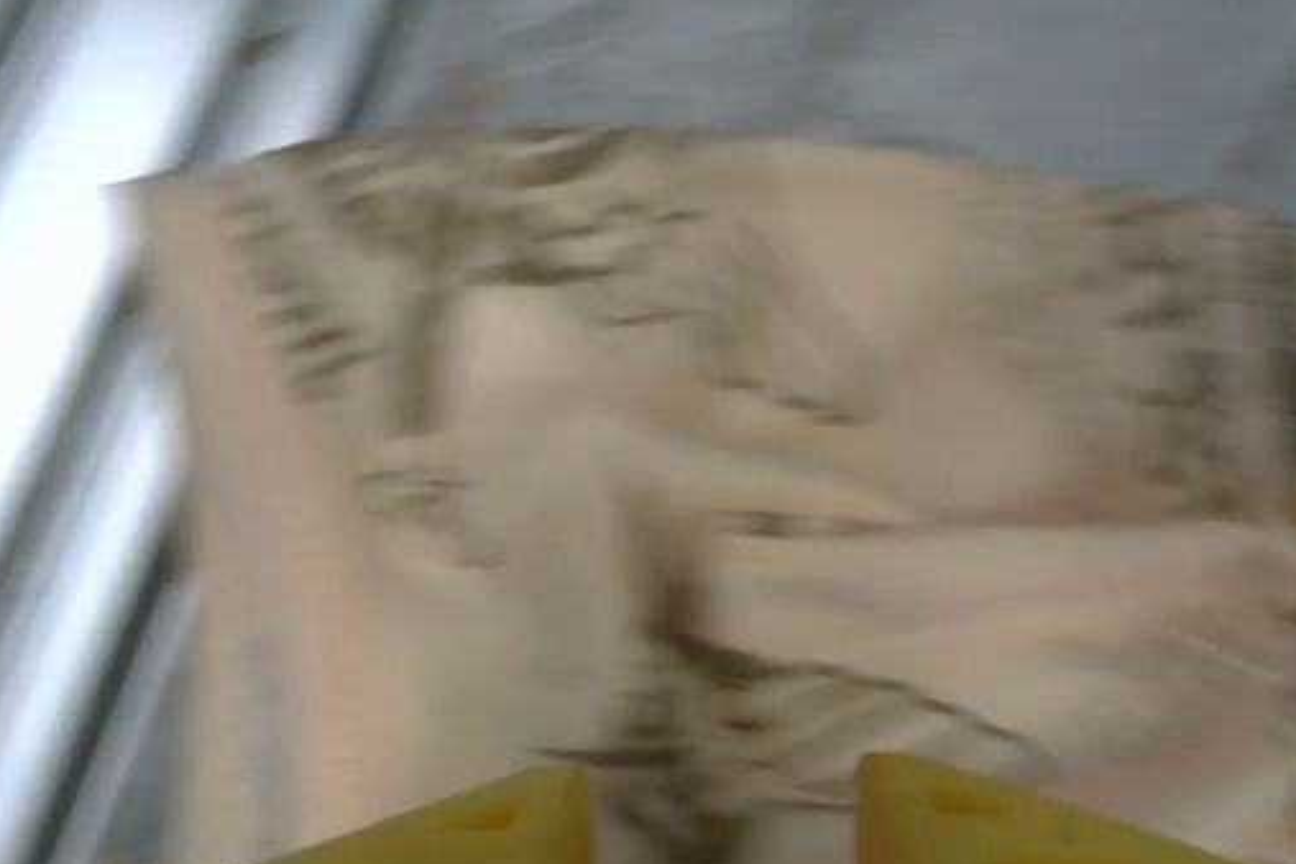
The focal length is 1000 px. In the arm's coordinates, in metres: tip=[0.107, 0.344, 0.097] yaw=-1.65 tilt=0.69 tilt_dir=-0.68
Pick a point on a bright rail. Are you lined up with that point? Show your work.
Bright rail: pixel (47, 325)
Spot straight below the gripper: (524, 701)
Offset right in the image ≈ -0.069 m
Offset up in the image ≈ 0.058 m
Image right, in the arm's axes = (cos(yaw), sin(yaw)) = (cos(-1.65), sin(-1.65)) = (-0.079, -0.997)
Image up, in the arm's axes = (-sin(yaw), cos(yaw)) = (0.997, -0.079)
Move = offset right * image right + offset up * image up = -0.069 * (-0.079, -0.997) + 0.058 * (0.997, -0.079) = (0.063, 0.064) m
New position = tip + move = (0.107, 0.344) + (0.063, 0.064) = (0.170, 0.408) m
Distance to move = sqrt(0.063^2 + 0.064^2) = 0.090 m
Lined up (within 0.02 m)? 0.090 >= 0.02, so no
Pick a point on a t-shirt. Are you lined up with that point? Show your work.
T-shirt: pixel (734, 456)
Spot straight below the gripper: (524, 701)
Offset right in the image ≈ 0.039 m
Offset up in the image ≈ 0.040 m
Image right, in the arm's axes = (cos(yaw), sin(yaw)) = (cos(-1.65), sin(-1.65)) = (-0.079, -0.997)
Image up, in the arm's axes = (-sin(yaw), cos(yaw)) = (0.997, -0.079)
Move = offset right * image right + offset up * image up = 0.039 * (-0.079, -0.997) + 0.040 * (0.997, -0.079) = (0.037, -0.042) m
New position = tip + move = (0.107, 0.344) + (0.037, -0.042) = (0.144, 0.302) m
Distance to move = sqrt(0.037^2 + (-0.042)^2) = 0.056 m
Lined up (within 0.02 m)? 0.056 >= 0.02, so no
